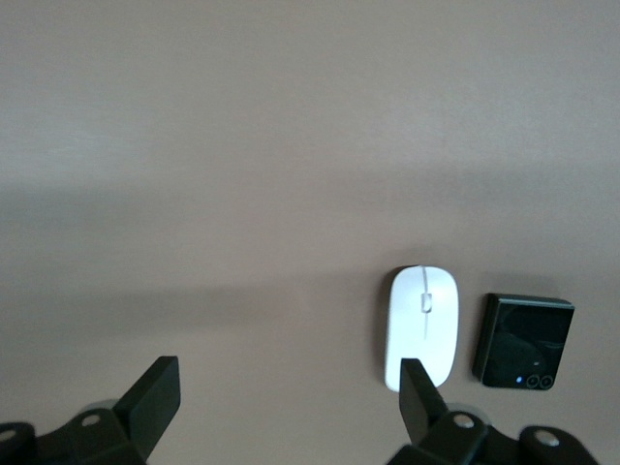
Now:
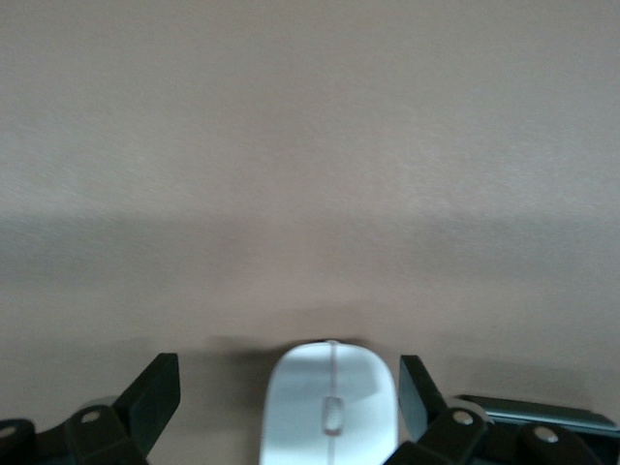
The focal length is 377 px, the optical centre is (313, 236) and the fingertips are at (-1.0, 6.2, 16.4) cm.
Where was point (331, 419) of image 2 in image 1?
[426, 305]
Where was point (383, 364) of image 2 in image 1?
[451, 276]
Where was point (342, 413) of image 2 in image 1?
[431, 300]
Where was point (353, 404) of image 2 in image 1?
[437, 295]
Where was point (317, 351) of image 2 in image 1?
[414, 269]
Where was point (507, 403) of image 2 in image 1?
[512, 296]
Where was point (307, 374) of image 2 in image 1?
[411, 282]
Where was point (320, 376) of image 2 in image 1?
[417, 282]
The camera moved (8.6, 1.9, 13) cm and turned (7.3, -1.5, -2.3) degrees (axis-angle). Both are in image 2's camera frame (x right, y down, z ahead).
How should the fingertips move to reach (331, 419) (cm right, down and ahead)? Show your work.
In image 1: (426, 305)
Lens distortion: small
Corrected for the turn = (426, 305) rotated by (-7.3, 1.5, 2.3) degrees = (437, 362)
Disparity in x = 437 - 331 = 106 px
Pixels from centre = 437 - 313 = 124 px
Depth = (focal length · move right - pixels from centre · move ahead) / disparity = (377 · 8.6 - 124 · 13) / 106 = (3242.2 - 1612) / 106 = 1630.2 / 106 = 15.4 cm
Right of the camera = (x - centre x) · depth / focal length = (331 - 313) · 15.4 / 377 = 0.7 cm
Down from the camera = (y - centre y) · depth / focal length = (419 - 236) · 15.4 / 377 = 7.5 cm
Offset = (right, down, depth) - fingertips = (0.7, 7.5, 15.4) - (-1.0, 6.2, 16.4) = (1.7, 1.3, -1.0) cm
Would the fingertips close on that exact spot? maybe
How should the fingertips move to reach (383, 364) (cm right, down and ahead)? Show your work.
In image 1: (451, 276)
Lens distortion: small
Corrected for the turn = (451, 276) rotated by (-7.3, 1.5, 2.3) degrees = (463, 332)
Disparity in x = 463 - 383 = 80 px
Pixels from centre = 463 - 313 = 150 px
Depth = (focal length · move right - pixels from centre · move ahead) / disparity = (377 · 8.6 - 150 · 13) / 80 = (3242.2 - 1950) / 80 = 1292.2 / 80 = 16.2 cm
Right of the camera = (x - centre x) · depth / focal length = (383 - 313) · 16.2 / 377 = 3.0 cm
Down from the camera = (y - centre y) · depth / focal length = (364 - 236) · 16.2 / 377 = 5.5 cm
Offset = (right, down, depth) - fingertips = (3.0, 5.5, 16.2) - (-1.0, 6.2, 16.4) = (4.0, -0.7, -0.2) cm
Would the fingertips close on that exact spot? maybe
